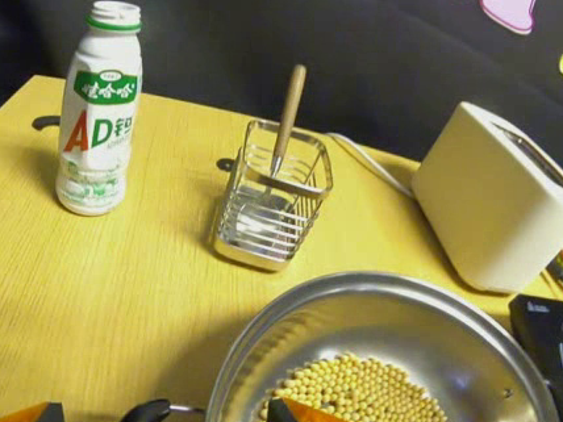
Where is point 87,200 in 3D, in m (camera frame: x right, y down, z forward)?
(-0.160, -0.011, 0.321)

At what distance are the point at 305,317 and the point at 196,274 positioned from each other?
0.356 ft

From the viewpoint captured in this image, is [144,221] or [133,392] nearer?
[133,392]

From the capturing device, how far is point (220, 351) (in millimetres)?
278

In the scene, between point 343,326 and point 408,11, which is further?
point 408,11

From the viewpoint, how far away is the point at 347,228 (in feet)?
1.538

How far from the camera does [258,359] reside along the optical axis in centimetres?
23.7

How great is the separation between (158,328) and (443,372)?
0.751 feet

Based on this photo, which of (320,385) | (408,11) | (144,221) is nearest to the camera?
(320,385)

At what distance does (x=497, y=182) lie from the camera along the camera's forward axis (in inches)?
17.50

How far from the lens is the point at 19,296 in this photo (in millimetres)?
241

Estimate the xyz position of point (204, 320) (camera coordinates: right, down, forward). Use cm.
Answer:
(-5.4, 9.1, 29.5)

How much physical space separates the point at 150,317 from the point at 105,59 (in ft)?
0.688

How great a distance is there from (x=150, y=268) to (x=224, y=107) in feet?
1.375

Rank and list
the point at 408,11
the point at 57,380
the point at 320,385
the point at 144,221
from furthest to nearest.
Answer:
the point at 408,11, the point at 144,221, the point at 320,385, the point at 57,380

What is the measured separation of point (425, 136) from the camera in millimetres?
746

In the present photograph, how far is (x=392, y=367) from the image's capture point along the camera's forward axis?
305 mm

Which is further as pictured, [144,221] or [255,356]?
[144,221]

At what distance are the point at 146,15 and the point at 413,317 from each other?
54.8 centimetres

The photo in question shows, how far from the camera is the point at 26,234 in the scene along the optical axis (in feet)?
0.938

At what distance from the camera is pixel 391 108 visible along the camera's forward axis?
2.295ft

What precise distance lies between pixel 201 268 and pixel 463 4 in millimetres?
654

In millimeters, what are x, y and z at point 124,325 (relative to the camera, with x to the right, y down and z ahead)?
(-104, 90, 262)
